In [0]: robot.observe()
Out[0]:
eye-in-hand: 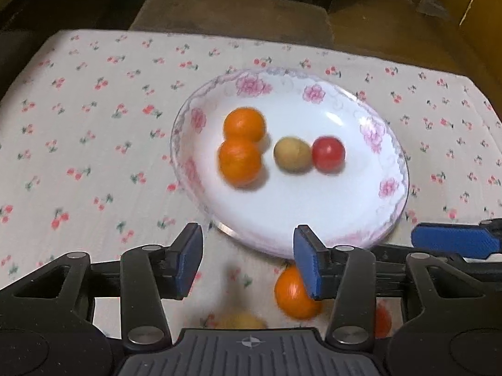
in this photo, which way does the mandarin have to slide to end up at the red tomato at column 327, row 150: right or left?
right
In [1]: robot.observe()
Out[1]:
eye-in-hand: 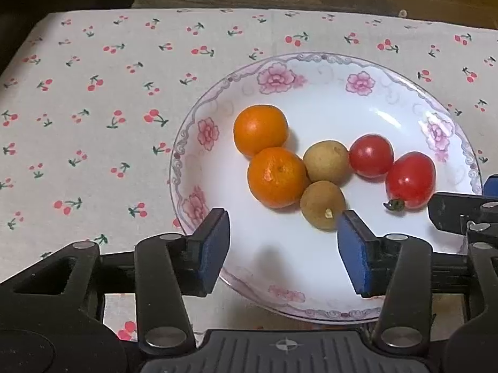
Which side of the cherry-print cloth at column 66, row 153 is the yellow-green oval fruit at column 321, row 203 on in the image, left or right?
right
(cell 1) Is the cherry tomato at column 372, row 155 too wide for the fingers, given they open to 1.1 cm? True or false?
true
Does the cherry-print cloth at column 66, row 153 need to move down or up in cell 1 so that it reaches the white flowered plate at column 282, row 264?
down
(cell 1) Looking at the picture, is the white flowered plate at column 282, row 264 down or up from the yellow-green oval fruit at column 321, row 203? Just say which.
down
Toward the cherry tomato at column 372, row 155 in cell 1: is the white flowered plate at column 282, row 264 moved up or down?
up
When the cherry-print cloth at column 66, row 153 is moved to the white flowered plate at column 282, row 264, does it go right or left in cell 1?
right
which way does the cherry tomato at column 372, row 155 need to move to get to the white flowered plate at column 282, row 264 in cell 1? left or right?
left
